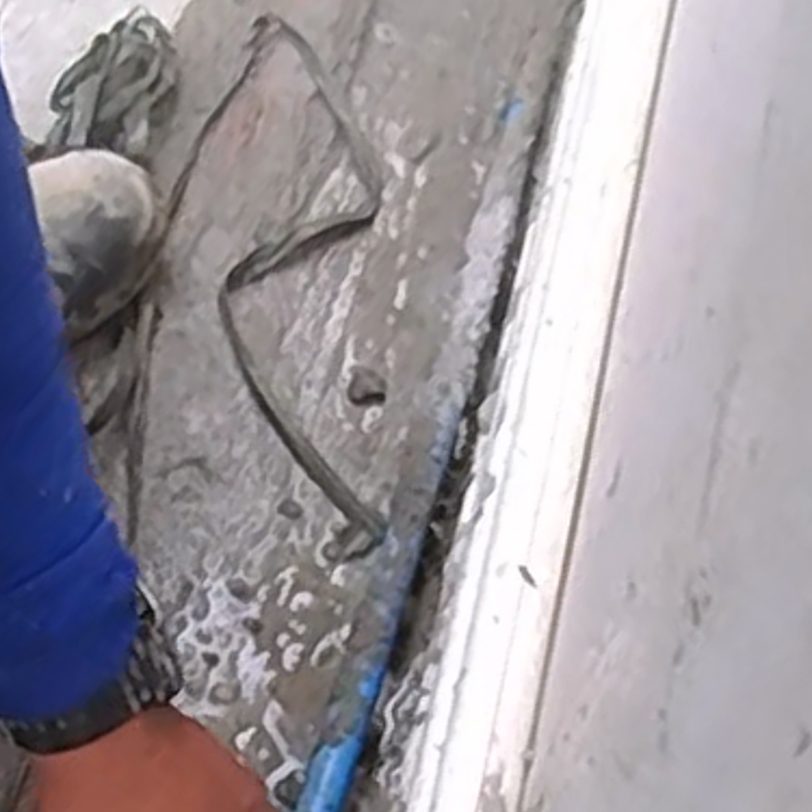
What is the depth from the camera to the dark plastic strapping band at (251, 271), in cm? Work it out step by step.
Edge pixels: (265, 14), (348, 558)
True size across the view ≈ 33.6 cm
Apparent size = √((348 - 265)² + (558 - 14)²) = 550 px
Focal length ≈ 1340 px
Distance = focal length × true size / apparent size = 1340 × 33.6 / 550 = 81.9 cm
